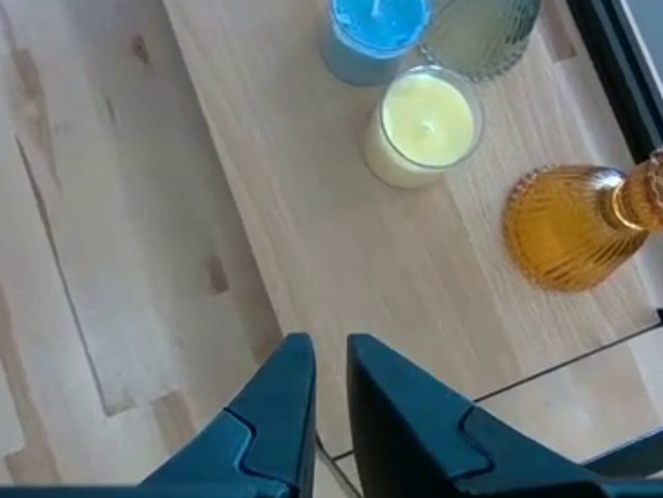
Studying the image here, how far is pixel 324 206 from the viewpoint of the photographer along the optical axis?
0.307m

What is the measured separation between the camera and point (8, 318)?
31.1cm

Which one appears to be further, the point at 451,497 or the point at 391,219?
the point at 391,219

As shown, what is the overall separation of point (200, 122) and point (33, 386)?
0.177m

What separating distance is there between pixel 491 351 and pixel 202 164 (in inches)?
7.54

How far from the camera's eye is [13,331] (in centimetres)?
31.0

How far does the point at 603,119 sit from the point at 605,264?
138 mm

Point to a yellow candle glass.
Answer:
(424, 124)

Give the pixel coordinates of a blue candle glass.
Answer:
[378,9]

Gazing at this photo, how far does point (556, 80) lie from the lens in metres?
0.345

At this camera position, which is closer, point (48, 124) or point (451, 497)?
point (451, 497)

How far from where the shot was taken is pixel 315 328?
0.296 meters

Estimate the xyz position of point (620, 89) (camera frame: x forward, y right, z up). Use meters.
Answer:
(0.392, 0.183, 0.101)

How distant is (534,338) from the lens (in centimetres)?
31.6

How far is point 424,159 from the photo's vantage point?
0.924ft

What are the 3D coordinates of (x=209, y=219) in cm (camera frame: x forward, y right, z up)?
(34.0, -7.1, 1.8)

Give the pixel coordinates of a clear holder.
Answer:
(491,8)

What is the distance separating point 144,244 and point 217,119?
0.085 meters

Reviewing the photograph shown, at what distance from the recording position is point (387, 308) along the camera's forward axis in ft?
0.998
